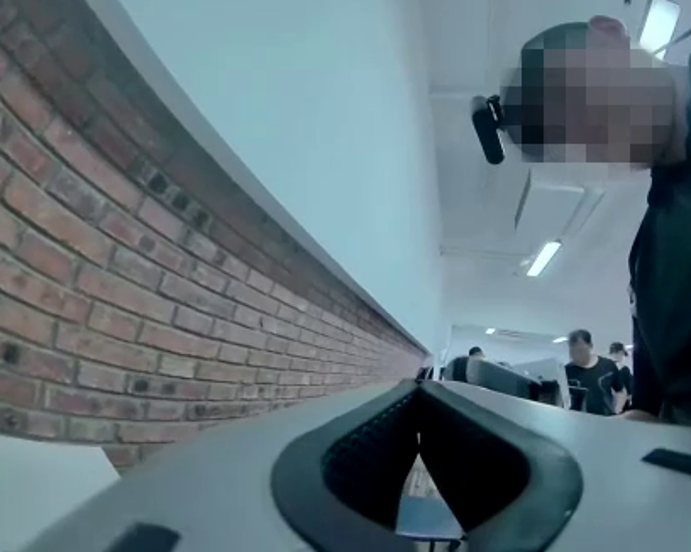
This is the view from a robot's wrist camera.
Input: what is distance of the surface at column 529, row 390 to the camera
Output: 18.2 cm
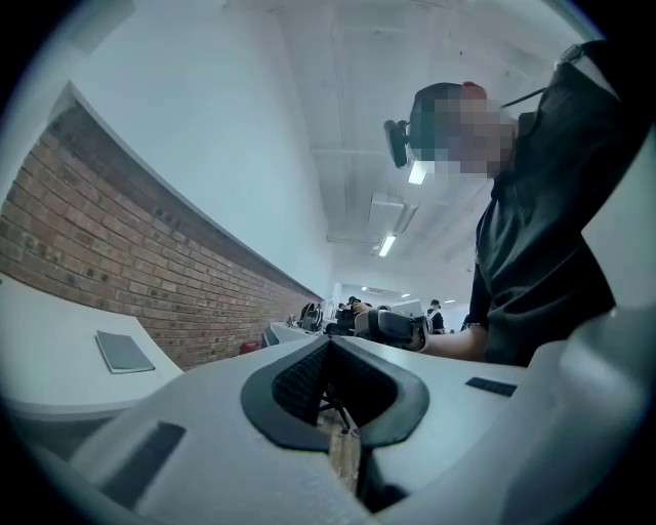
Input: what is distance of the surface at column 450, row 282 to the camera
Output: 429.9 cm
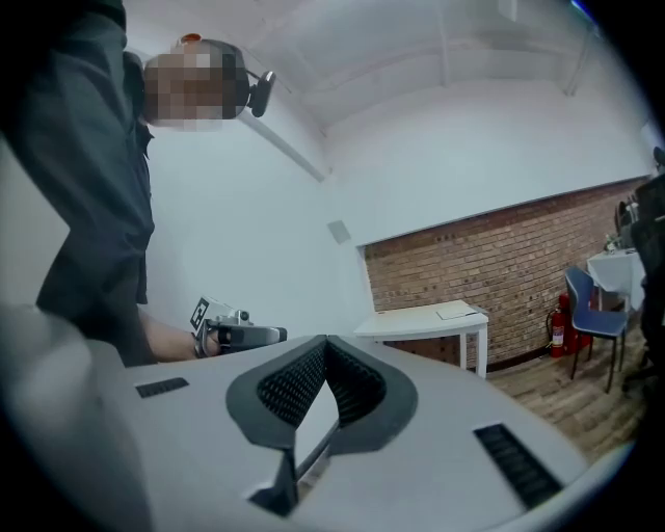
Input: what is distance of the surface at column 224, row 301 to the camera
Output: 56.9 cm
